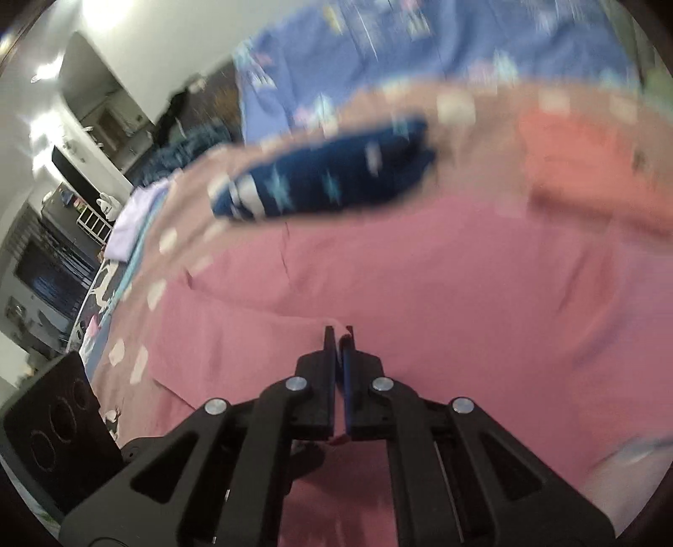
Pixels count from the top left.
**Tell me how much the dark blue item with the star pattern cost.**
I can't tell its cost from the photo.

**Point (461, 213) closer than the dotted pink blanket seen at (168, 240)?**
yep

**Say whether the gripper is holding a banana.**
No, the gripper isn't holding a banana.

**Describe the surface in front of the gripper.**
Pink fabric over a polka-dot cloth

